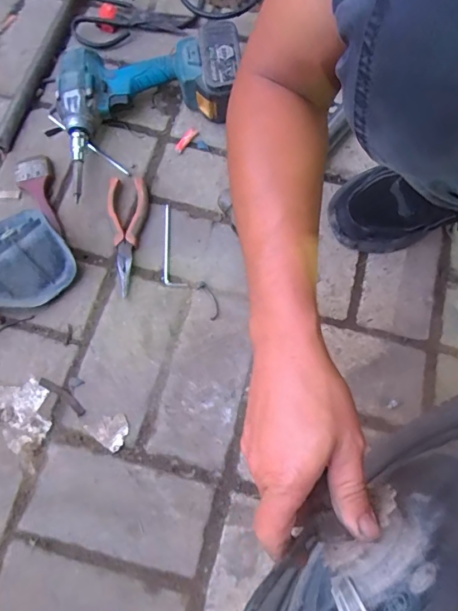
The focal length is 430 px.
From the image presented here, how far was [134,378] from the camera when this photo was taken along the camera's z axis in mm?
501

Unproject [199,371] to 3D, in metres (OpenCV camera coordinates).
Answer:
(-0.034, 0.075, 0.501)

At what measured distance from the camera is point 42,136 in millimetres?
569

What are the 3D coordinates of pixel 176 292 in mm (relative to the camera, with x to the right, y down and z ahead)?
(-65, -17, 529)

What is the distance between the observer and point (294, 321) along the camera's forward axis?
28.3 cm

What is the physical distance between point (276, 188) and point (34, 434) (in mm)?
378

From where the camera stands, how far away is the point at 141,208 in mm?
536

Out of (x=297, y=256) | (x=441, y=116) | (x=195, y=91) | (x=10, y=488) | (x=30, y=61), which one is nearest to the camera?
(x=441, y=116)

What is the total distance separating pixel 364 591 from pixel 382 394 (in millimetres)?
248

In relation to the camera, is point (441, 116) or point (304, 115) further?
point (304, 115)

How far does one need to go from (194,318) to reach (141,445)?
151mm

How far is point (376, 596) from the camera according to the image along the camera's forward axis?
261 millimetres

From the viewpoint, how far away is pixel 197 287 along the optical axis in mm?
524

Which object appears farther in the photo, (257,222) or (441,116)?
(257,222)

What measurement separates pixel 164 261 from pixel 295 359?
29.3 cm

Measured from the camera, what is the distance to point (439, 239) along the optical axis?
0.541m

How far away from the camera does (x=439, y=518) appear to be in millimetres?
270

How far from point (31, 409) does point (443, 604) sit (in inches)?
16.62

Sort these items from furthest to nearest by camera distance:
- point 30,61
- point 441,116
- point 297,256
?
point 30,61 > point 297,256 > point 441,116

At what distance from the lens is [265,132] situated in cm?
30.5

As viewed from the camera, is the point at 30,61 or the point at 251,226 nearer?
the point at 251,226

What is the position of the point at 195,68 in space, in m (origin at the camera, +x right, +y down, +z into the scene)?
(-0.043, -0.303, 0.523)

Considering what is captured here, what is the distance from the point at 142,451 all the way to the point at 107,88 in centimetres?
44.9
